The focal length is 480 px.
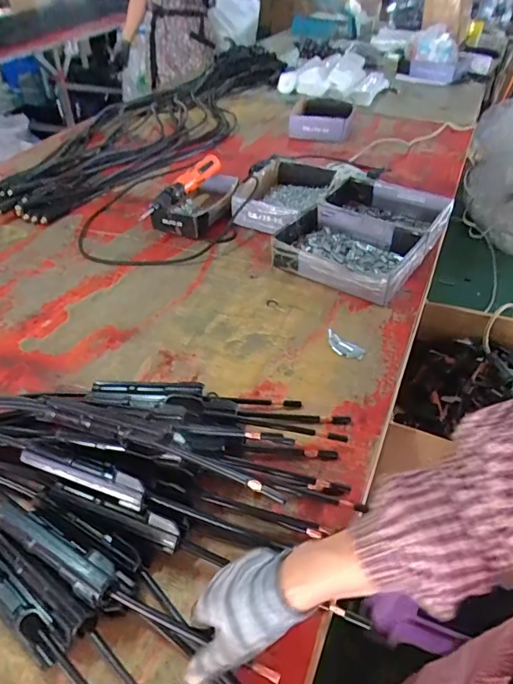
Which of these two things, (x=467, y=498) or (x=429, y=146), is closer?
(x=467, y=498)

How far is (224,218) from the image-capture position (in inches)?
43.68

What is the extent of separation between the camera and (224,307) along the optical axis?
87.3cm

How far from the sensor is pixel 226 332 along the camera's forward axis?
2.690ft

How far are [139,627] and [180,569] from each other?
0.065 metres

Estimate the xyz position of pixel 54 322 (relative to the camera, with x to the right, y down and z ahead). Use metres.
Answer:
(-0.352, -0.033, 0.845)

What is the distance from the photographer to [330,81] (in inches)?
91.43

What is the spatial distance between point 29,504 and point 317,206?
78.6 cm

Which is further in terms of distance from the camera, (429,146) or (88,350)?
(429,146)

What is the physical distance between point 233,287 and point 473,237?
192.9 centimetres

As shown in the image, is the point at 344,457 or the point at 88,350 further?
the point at 88,350

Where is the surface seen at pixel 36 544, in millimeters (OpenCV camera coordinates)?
(-219, 202, 484)

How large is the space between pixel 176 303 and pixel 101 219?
0.416 meters

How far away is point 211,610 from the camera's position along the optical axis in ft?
1.292

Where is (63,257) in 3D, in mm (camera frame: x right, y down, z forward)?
(-407, -179, 1024)

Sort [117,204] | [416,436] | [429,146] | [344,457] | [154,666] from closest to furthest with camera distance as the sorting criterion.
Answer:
[154,666] → [344,457] → [416,436] → [117,204] → [429,146]

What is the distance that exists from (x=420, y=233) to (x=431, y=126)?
109.8 cm

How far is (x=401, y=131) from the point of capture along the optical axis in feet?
5.918

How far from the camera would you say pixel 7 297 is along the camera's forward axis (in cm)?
91.5

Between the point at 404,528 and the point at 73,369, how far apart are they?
583mm

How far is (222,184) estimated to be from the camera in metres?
1.223

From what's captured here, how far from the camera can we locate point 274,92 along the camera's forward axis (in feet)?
7.901

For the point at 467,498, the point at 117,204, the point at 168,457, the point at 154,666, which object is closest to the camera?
the point at 467,498
